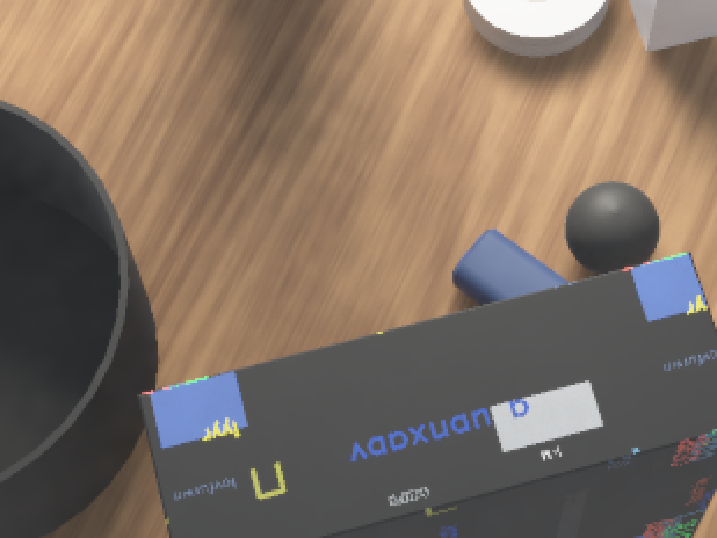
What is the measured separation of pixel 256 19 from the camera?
2.883 feet

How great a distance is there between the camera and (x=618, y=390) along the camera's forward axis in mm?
592

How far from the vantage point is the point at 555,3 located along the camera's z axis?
2.799ft

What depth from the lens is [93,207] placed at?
80.3 centimetres

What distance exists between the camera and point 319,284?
0.834 m

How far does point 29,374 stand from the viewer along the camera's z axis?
822 mm
